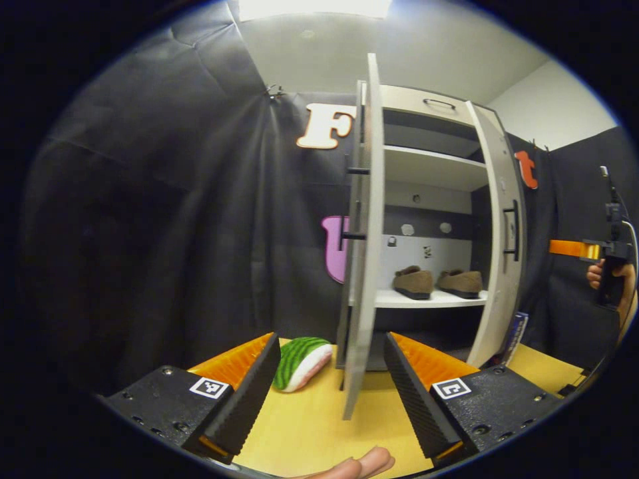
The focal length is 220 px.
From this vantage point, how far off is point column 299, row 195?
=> roughly 32.9 inches
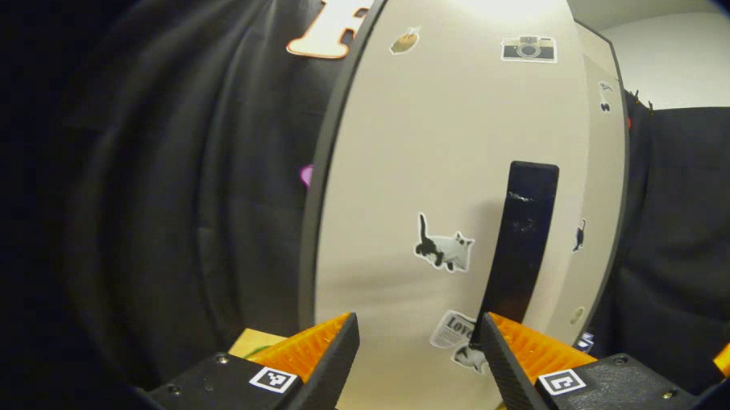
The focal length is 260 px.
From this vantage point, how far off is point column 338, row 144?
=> roughly 11.4 inches
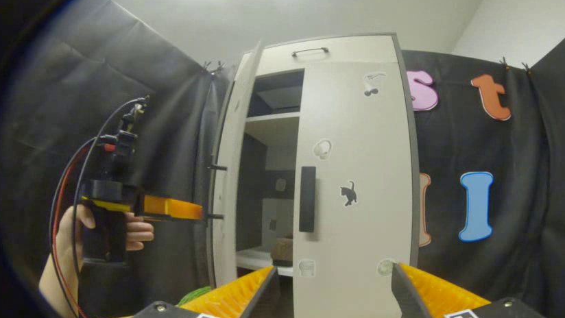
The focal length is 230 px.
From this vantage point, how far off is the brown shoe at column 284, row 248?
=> roughly 20.4 inches
